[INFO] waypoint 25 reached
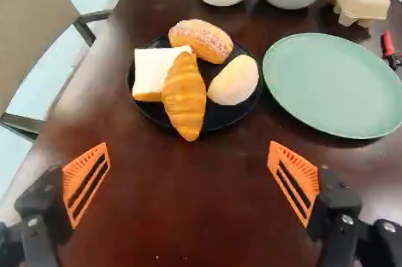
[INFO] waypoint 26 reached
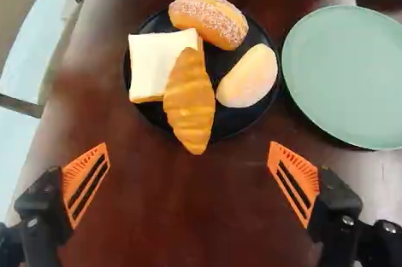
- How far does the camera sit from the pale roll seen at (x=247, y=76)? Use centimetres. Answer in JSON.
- {"value_cm": 29}
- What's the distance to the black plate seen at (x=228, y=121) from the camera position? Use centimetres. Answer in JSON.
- {"value_cm": 31}
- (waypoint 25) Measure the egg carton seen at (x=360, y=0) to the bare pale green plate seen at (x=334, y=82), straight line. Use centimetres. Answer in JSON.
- {"value_cm": 23}
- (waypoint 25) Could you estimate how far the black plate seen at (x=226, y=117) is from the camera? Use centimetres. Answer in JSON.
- {"value_cm": 35}
